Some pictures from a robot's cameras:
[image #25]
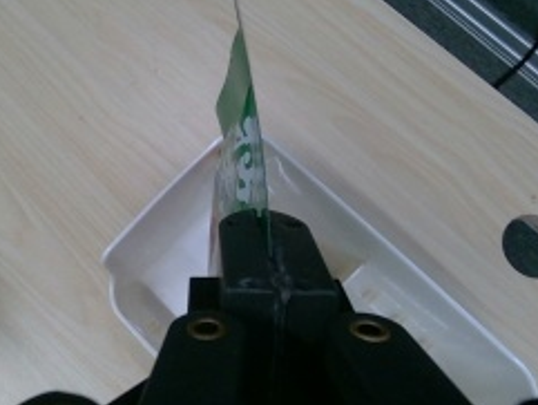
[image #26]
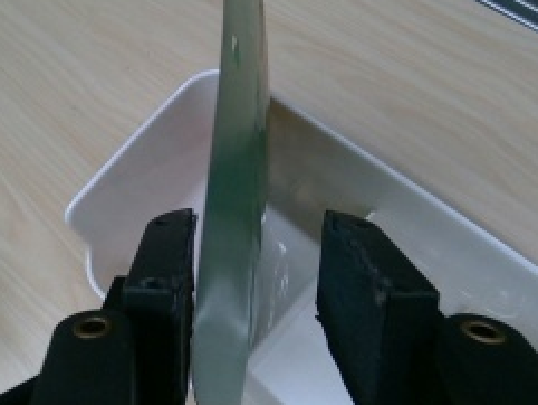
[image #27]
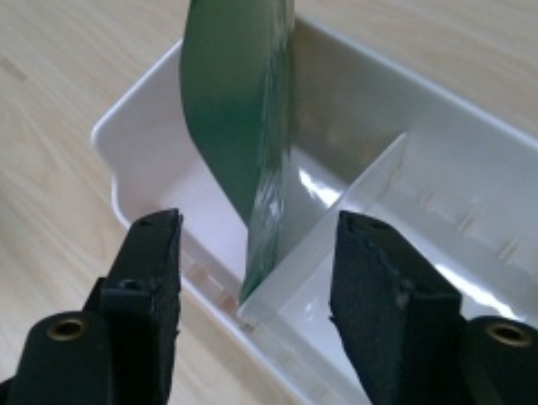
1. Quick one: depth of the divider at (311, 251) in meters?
0.266
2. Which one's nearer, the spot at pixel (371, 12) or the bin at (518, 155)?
bin at (518, 155)
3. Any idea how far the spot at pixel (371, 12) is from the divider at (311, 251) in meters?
0.203
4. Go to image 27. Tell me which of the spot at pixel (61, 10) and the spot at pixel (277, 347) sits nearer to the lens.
spot at pixel (277, 347)
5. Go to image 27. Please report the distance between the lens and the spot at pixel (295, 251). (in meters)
0.241
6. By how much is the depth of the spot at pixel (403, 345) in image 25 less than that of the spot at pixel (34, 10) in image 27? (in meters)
0.359
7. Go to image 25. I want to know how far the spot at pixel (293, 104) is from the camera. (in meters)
0.407
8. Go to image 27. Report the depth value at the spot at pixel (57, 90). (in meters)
0.385
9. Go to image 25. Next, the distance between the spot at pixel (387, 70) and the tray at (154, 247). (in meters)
0.243
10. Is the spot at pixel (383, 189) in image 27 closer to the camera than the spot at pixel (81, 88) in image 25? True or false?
True
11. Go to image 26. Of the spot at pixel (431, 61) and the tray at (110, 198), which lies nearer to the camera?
tray at (110, 198)
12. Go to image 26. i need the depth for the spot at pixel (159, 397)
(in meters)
0.075
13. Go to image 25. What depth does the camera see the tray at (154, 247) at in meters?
0.335
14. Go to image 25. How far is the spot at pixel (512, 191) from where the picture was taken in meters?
0.406
